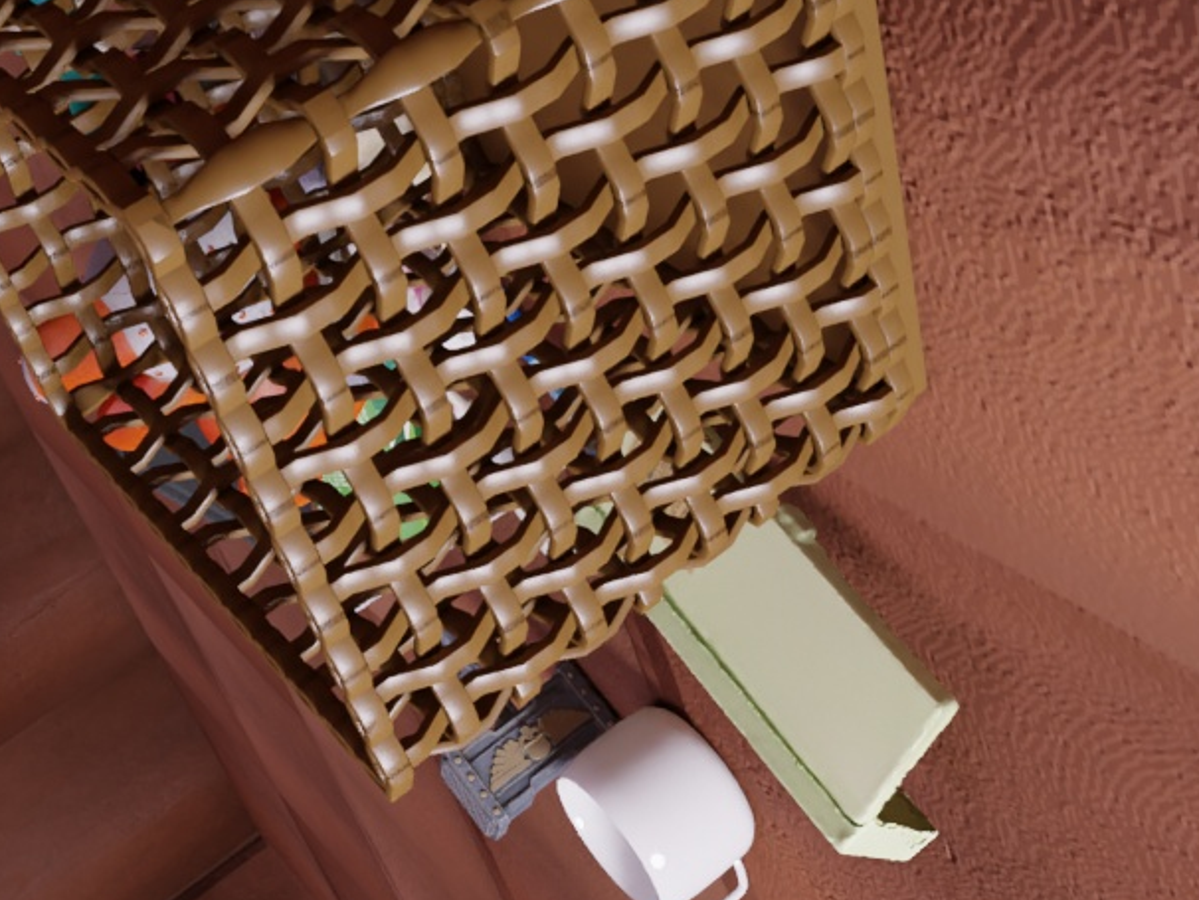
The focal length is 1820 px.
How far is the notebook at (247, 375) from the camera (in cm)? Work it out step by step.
Edges: (321, 170), (121, 451)
Actual size parallel to the image plane ≈ 18.6 cm
Apparent size = √((321 - 121)² + (451 - 170)²) = 345 px
Distance from the camera = focal length · actual size / apparent size = 1820 · 18.6 / 345 = 98.1 cm
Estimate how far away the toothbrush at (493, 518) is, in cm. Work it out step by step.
Edges: (397, 512), (612, 509)
Actual size parallel to the image plane ≈ 8.9 cm
Apparent size = √((612 - 397)² + (512 - 509)²) = 215 px
Distance from the camera = focal length · actual size / apparent size = 1820 · 8.9 / 215 = 75.3 cm
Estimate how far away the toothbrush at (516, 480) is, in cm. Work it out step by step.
Edges: (536, 421), (536, 548)
Actual size parallel to the image plane ≈ 6.3 cm
Apparent size = 548 - 421 = 127 px
Distance from the camera = focal length · actual size / apparent size = 1820 · 6.3 / 127 = 90.3 cm
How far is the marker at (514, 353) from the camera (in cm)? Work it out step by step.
Edges: (556, 291), (465, 386)
Actual size parallel to the image plane ≈ 6.1 cm
Apparent size = √((556 - 465)² + (386 - 291)²) = 132 px
Distance from the camera = focal length · actual size / apparent size = 1820 · 6.1 / 132 = 84.1 cm
